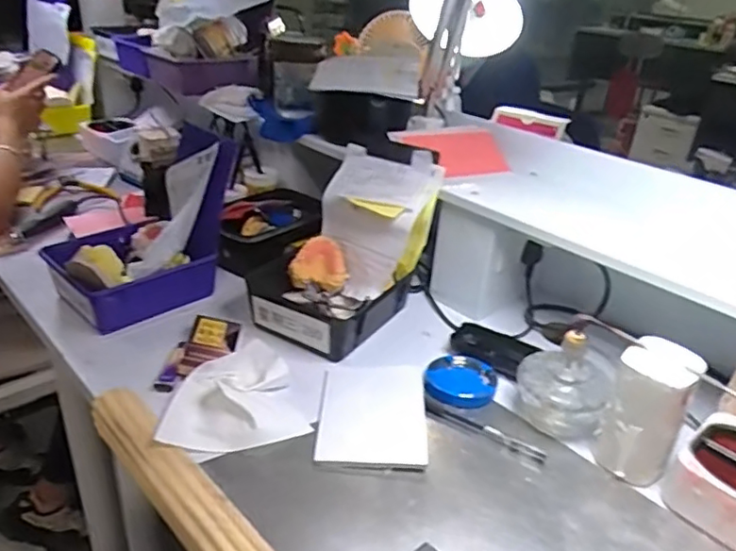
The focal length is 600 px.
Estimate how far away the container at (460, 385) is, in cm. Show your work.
Opposite edges: (423, 382), (497, 382)
Actual size ≈ 8.3 cm
Size in pixels = 497 − 423 = 74 px
Distance from the camera = focal length × actual size ÷ size in pixels = 600 × 8.3 ÷ 74 = 67.3 cm
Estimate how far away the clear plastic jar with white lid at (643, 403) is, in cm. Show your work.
Opposite edges: (672, 342), (615, 477)
Actual size ≈ 13.4 cm
Size in pixels = √((672 − 615)² + (477 − 342)²) = 147 px
Distance from the camera = focal length × actual size ÷ size in pixels = 600 × 13.4 ÷ 147 = 54.7 cm
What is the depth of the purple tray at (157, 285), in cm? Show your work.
Opposite edges: (62, 299), (237, 148)
Actual size ≈ 29.3 cm
Size in pixels = √((237 − 62)² + (299 − 148)²) = 231 px
Distance from the camera = focal length × actual size ÷ size in pixels = 600 × 29.3 ÷ 231 = 76.1 cm
